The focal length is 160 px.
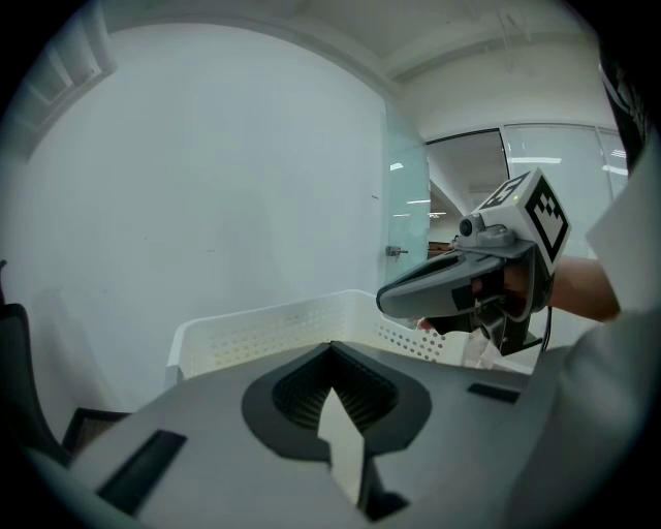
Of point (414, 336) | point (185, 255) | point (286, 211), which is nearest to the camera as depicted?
point (414, 336)

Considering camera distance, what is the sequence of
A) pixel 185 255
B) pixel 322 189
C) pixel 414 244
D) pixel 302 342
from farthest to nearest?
1. pixel 414 244
2. pixel 322 189
3. pixel 185 255
4. pixel 302 342

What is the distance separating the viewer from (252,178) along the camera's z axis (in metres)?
0.623

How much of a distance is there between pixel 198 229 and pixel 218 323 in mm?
554

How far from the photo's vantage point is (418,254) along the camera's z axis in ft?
5.122

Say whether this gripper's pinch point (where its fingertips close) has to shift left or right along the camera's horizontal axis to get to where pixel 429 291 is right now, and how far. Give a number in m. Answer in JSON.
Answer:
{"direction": "right", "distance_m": 0.066}

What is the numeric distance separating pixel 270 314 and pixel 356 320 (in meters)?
0.207

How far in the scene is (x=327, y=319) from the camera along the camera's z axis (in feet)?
1.131

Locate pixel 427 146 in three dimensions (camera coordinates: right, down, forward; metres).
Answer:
(1.204, -1.500, 1.499)

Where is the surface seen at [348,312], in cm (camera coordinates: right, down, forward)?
(4.3, 11.8, 37.7)

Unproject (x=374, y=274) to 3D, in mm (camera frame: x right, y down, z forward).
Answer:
(351, 75, 1244)

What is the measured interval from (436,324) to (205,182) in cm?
84.8

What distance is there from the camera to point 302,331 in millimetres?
303

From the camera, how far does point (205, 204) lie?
1.724 feet

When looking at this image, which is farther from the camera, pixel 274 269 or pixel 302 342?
pixel 274 269

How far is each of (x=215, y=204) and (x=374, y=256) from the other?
1.083 metres

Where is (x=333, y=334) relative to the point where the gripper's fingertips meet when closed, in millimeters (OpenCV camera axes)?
(-4, 113, 247)

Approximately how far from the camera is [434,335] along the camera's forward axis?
0.773 ft

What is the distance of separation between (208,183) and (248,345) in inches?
26.69

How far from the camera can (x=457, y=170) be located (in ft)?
7.795

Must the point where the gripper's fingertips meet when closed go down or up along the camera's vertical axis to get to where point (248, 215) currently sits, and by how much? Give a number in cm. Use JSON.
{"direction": "up", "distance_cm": 28.0}

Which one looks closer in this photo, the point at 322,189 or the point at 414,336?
the point at 414,336

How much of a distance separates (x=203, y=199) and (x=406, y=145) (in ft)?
5.630

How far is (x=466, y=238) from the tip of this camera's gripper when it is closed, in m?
0.157

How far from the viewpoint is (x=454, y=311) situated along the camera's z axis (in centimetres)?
9.7

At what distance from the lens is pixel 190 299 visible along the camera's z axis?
535mm

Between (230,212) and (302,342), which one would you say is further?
(230,212)
